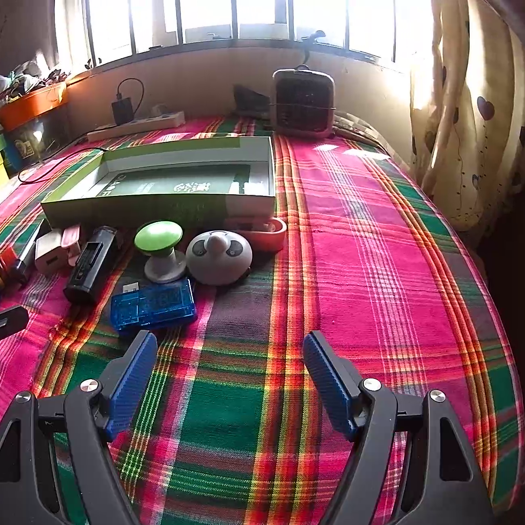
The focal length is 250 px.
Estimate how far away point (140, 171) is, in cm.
30.9
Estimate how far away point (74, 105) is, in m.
0.538
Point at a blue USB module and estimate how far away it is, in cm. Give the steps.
Location: (160, 305)
Endpoints: (147, 287), (156, 328)
Span in the image = √((156 − 147)² + (328 − 287)²) = 42 px
True span ≈ 2.6 cm
Depth = focal length × true span / span in the image = 250 × 2.6 / 42 = 15.5 cm
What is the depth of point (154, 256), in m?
0.168
